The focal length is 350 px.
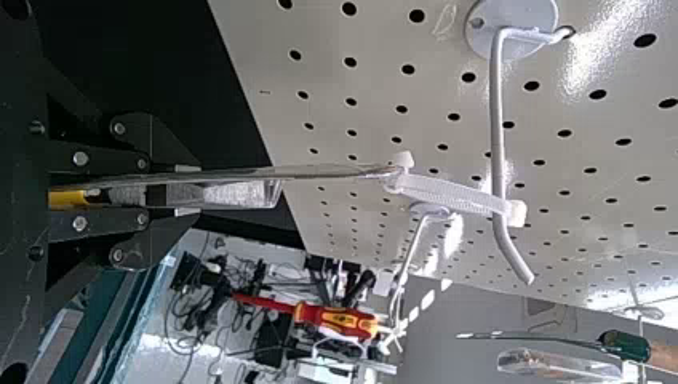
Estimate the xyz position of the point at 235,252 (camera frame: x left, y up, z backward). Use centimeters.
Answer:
(73.2, -43.4, -244.7)

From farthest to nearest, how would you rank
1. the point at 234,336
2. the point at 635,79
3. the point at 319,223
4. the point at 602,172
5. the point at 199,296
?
the point at 234,336
the point at 199,296
the point at 319,223
the point at 602,172
the point at 635,79

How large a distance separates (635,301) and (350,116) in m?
0.404

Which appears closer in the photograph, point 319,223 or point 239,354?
point 319,223

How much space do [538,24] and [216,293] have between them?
220.1 cm

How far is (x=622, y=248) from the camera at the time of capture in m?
0.283

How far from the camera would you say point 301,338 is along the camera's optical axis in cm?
389.6

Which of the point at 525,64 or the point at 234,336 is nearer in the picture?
the point at 525,64

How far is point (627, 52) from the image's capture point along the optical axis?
0.138 m

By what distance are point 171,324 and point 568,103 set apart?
2.396 meters

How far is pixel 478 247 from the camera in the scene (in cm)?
34.4

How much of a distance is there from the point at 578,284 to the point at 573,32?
33.6cm

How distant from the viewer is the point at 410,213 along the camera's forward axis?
0.311 meters

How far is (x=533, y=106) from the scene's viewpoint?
0.568ft

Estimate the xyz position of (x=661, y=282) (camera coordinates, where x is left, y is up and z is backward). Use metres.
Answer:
(-0.303, -0.087, -0.324)

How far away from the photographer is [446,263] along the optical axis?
406 millimetres

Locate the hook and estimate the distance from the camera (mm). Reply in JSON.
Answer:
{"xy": [498, 120], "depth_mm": 118}

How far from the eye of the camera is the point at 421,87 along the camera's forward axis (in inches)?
7.03
